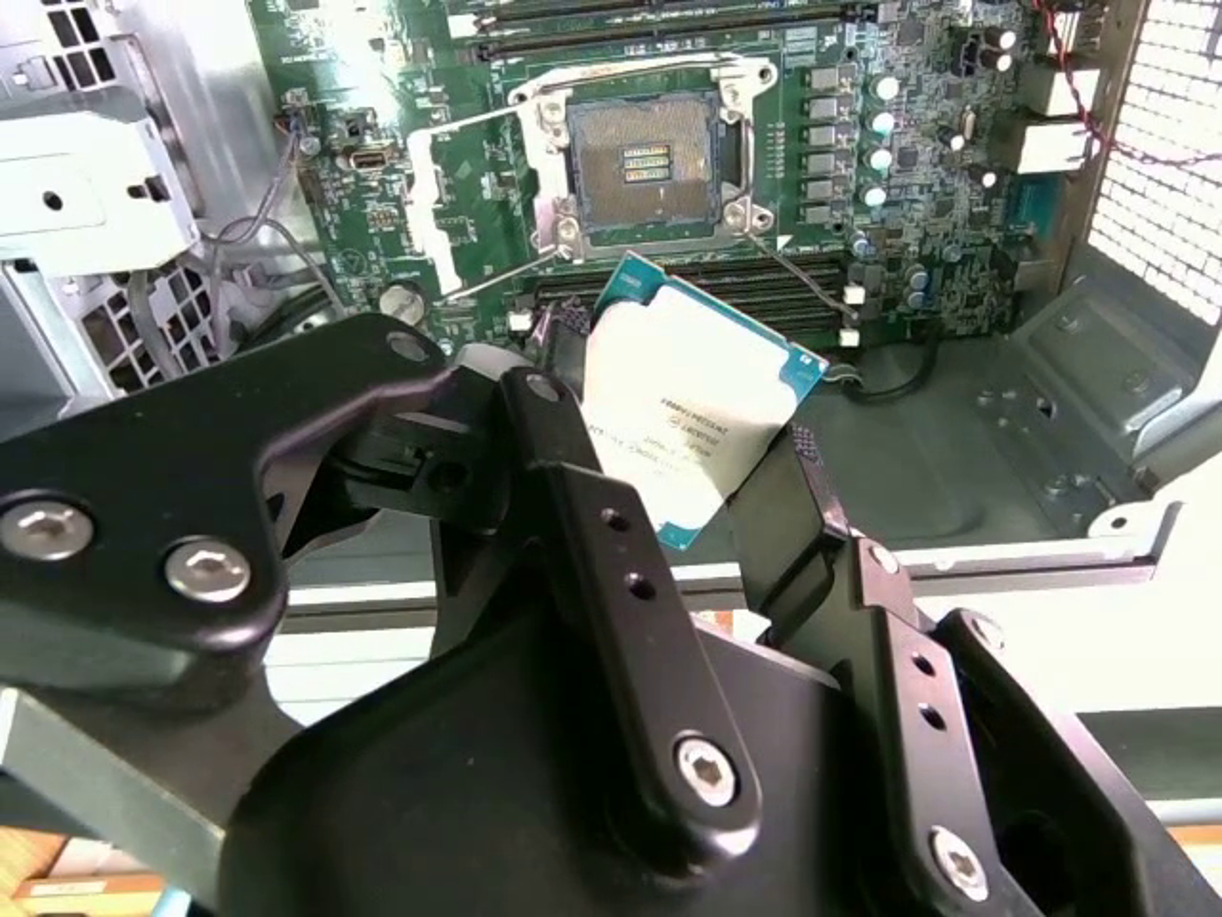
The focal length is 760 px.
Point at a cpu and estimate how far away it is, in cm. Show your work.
Location: (697, 413)
Opposite edges: (585, 361), (760, 460)
Span in the image = √((760 − 585)² + (460 − 361)²) = 201 px
Actual span ≈ 4.0 cm
Distance from the camera = focal length × actual span / span in the image = 760 × 4.0 / 201 = 15.1 cm
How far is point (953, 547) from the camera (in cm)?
22.9
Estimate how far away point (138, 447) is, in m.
0.072
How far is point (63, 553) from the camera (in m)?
0.060
